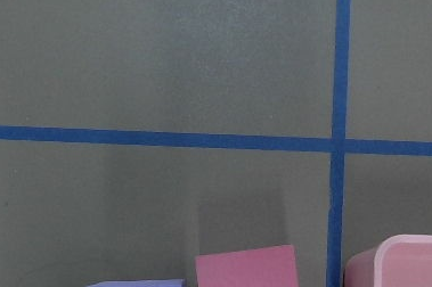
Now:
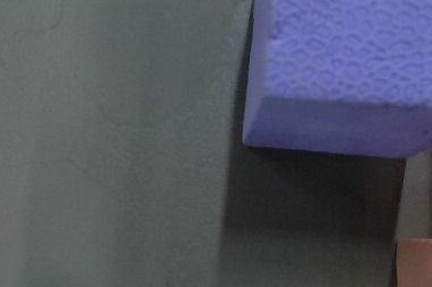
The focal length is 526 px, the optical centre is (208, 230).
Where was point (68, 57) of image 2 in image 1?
out of view
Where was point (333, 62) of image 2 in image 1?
out of view
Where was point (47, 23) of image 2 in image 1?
out of view
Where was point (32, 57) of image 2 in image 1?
out of view
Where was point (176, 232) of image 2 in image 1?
out of view
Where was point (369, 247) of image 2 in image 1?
out of view
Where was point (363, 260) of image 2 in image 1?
out of view
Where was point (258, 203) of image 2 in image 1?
out of view
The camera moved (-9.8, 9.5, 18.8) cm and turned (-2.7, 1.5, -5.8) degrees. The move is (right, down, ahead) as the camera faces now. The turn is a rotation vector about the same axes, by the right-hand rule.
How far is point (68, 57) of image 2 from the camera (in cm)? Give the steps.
Match in image 1: out of view, so can't triangulate
Estimated depth ≈ 17.5 cm
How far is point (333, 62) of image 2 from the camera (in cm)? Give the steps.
Match in image 1: out of view, so can't triangulate
Estimated depth ≈ 11.7 cm
